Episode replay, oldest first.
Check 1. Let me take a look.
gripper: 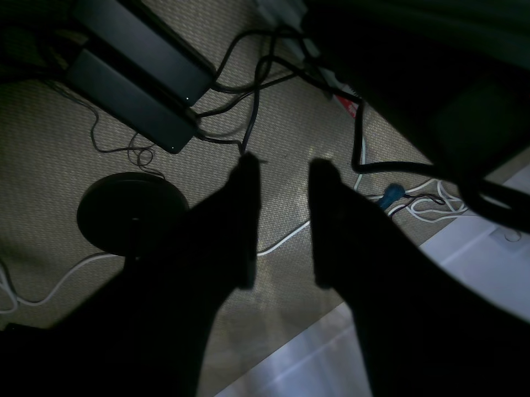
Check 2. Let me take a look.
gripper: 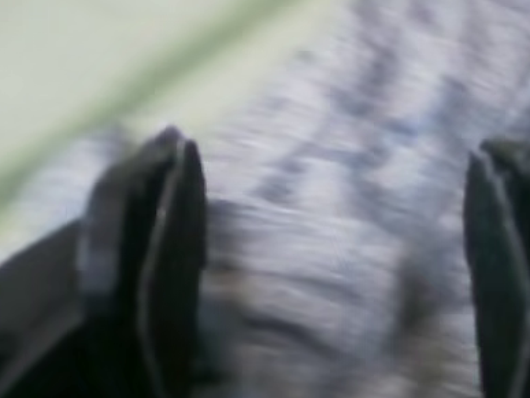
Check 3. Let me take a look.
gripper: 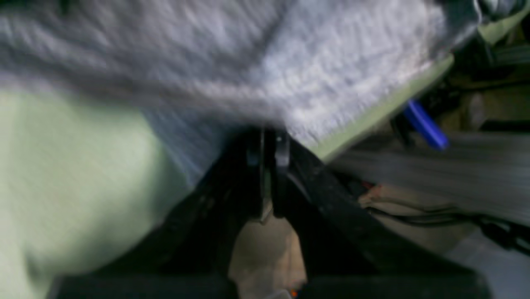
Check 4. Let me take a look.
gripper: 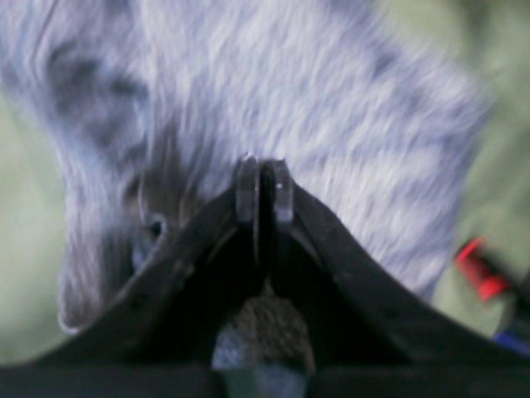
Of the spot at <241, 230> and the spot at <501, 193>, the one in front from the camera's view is the spot at <241, 230>.
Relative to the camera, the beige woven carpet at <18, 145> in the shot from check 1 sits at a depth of 21.4in.
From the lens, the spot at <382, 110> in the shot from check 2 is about 10.3in away.
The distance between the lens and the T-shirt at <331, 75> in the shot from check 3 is 4.5in.
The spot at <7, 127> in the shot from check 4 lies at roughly 4.6in from the camera.
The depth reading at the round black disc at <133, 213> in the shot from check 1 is 26.2in.
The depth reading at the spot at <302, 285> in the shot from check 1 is 36.4in.
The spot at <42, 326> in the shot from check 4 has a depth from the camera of 4.3in.
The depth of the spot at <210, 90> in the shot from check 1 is 22.3in.
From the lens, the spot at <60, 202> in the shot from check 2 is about 9.0in away.
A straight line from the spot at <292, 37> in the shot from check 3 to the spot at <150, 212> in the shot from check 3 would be 3.9in long.
